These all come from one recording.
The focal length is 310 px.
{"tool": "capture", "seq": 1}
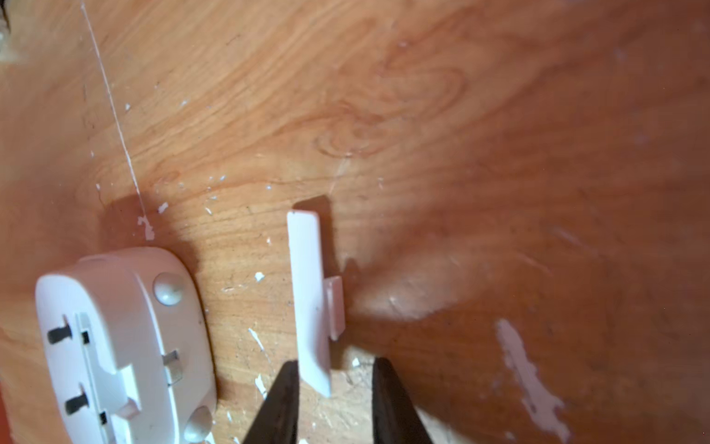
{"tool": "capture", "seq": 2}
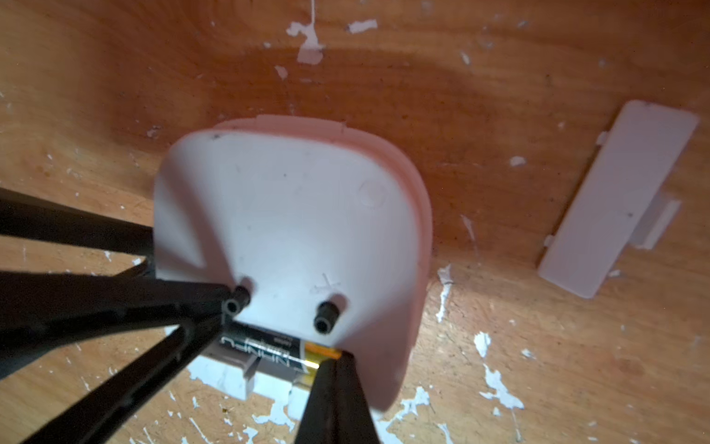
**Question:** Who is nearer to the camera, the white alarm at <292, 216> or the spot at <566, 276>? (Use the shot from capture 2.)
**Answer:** the white alarm at <292, 216>

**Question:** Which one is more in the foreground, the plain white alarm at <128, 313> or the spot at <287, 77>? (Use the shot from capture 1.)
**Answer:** the spot at <287, 77>

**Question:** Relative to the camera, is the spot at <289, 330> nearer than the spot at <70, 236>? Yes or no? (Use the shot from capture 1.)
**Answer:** yes

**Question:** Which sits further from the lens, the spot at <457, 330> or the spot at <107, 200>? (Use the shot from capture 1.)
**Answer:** the spot at <107, 200>

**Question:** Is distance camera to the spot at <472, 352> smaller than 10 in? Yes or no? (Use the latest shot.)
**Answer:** yes

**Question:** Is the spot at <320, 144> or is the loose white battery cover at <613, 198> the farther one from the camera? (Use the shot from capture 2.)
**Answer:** the loose white battery cover at <613, 198>

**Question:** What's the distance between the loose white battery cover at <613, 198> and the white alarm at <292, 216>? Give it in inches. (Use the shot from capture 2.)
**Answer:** 4.0 in

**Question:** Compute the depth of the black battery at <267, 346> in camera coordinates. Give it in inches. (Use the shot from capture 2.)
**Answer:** 4.2 in

